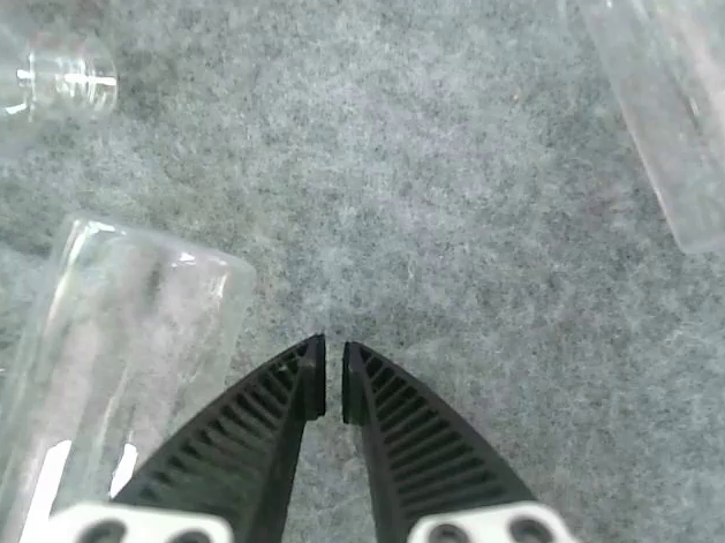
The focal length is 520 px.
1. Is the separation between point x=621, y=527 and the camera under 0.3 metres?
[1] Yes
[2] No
1
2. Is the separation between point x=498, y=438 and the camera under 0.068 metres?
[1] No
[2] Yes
1
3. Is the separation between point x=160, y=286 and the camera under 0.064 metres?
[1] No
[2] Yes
1
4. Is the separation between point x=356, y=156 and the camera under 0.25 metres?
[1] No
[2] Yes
2
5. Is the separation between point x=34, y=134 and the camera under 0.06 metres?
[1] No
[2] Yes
1
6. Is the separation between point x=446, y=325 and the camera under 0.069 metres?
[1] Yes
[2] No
2
